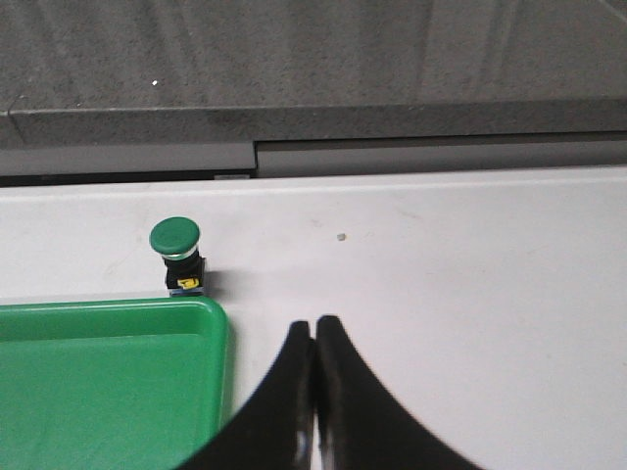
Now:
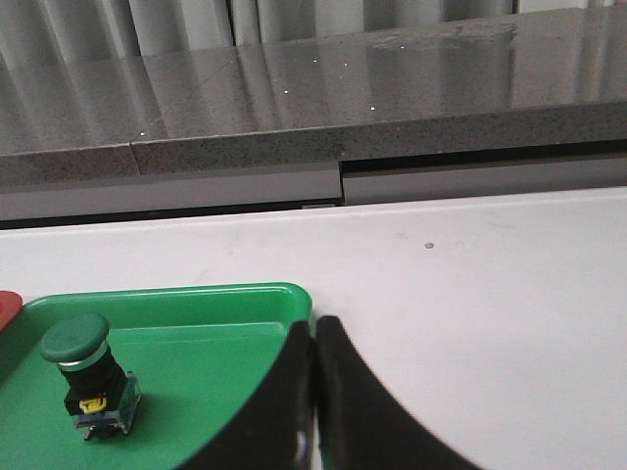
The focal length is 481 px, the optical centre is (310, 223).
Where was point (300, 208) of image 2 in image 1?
[212, 178]
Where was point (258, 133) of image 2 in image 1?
[161, 109]
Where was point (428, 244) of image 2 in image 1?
[340, 235]
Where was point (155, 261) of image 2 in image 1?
[54, 249]
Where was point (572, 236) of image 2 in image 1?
[467, 230]
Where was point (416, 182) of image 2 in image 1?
[331, 158]
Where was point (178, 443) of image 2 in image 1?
out of view
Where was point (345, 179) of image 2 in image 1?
[259, 152]
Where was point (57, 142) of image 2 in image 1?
out of view
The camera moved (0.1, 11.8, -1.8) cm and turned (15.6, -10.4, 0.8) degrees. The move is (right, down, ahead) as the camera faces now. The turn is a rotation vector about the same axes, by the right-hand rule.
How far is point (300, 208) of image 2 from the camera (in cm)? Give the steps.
In image 1: (212, 178)
Lens distortion: small
Without the rotation = (212, 178) rotated by (-15.6, 10.4, -0.8) degrees = (301, 311)
Parallax in y = 311 - 208 = 103 px
Pixels from centre = 311 - 223 = 88 px
Depth = (focal length * move down - pixels from centre * move ahead) / parallax = (481 * 11.8 - 88 * (-1.8)) / 103 = (5675.8 - (-158.4)) / 103 = 5834.2 / 103 = 56.6 cm
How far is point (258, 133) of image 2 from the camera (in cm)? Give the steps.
In image 1: (161, 109)
Lens distortion: small
Without the rotation = (161, 109) rotated by (-15.6, 10.4, -0.8) degrees = (255, 245)
Parallax in y = 245 - 133 = 112 px
Pixels from centre = 245 - 223 = 22 px
Depth = (focal length * move down - pixels from centre * move ahead) / parallax = (481 * 11.8 - 22 * (-1.8)) / 112 = (5675.8 - (-39.6)) / 112 = 5715.4 / 112 = 51.0 cm
